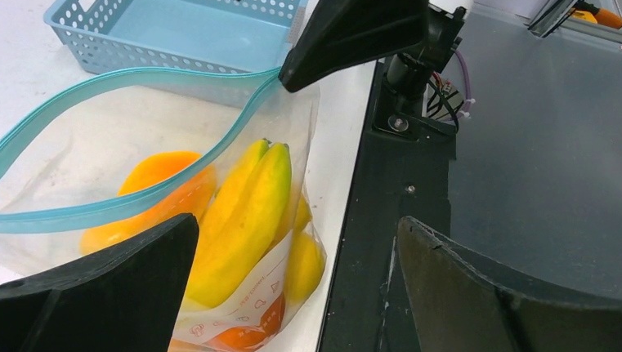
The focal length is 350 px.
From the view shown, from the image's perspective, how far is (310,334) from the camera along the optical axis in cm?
36.5

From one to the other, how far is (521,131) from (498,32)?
242 millimetres

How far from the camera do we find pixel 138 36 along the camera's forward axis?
0.53 meters

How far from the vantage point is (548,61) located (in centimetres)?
65.5

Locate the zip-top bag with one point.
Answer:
(111, 144)

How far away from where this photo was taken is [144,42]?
529 millimetres

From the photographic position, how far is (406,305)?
39.1cm

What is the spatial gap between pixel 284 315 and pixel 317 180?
202 mm

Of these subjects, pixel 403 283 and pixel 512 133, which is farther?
pixel 512 133

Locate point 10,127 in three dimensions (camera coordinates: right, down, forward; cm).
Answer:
(-37.4, -6.0, 43.2)

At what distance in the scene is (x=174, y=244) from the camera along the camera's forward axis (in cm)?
12.4

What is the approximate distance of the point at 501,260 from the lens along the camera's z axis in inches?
17.26

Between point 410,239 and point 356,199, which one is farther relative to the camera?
point 356,199

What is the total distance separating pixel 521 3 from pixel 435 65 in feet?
1.29

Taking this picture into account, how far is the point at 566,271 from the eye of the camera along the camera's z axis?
1.457 feet

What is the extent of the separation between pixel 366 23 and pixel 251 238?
6.02 inches

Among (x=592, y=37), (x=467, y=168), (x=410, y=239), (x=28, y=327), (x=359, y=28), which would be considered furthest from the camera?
(x=592, y=37)

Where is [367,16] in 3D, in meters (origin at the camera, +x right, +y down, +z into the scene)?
(0.027, -0.077, 0.172)
